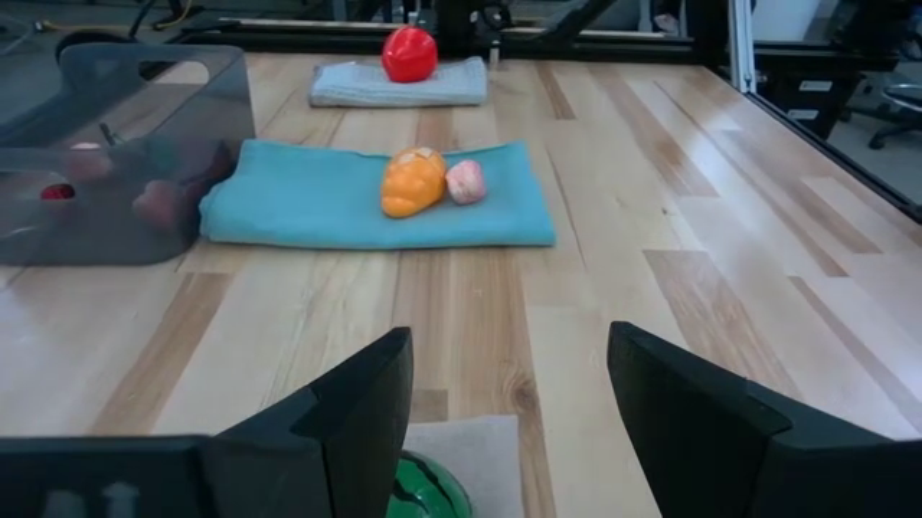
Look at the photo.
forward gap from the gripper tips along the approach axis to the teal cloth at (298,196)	23.4 centimetres
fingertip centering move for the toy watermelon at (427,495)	left by 2.0 centimetres, then down by 4.4 centimetres
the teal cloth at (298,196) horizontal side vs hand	left
